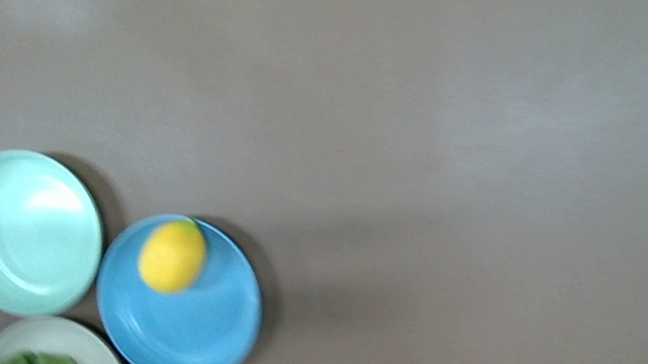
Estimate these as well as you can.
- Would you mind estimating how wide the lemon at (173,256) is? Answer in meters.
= 0.063
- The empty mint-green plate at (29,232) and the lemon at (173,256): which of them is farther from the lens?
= empty mint-green plate
